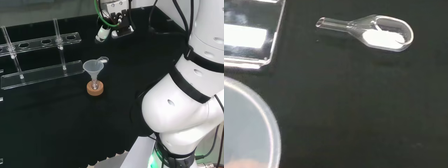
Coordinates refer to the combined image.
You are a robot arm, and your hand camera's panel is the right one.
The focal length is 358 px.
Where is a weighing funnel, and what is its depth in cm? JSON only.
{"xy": [380, 34], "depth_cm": 39.5}
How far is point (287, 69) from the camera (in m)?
0.37
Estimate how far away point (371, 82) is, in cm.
37.4
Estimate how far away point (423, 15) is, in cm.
42.8
